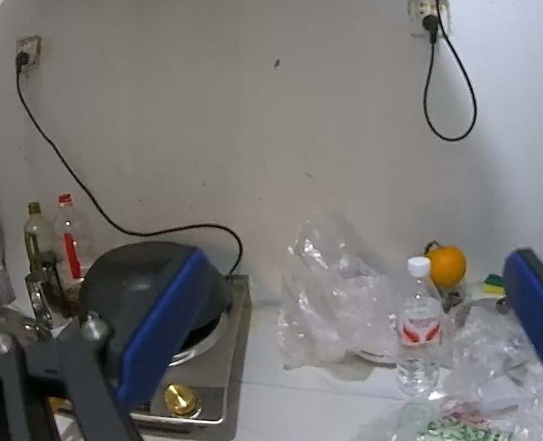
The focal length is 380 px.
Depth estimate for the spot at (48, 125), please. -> I'd say 81.8 centimetres.
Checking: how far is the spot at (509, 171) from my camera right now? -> It's about 74.5 centimetres away.
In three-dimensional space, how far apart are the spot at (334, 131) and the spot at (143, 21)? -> It's about 50.1 centimetres.
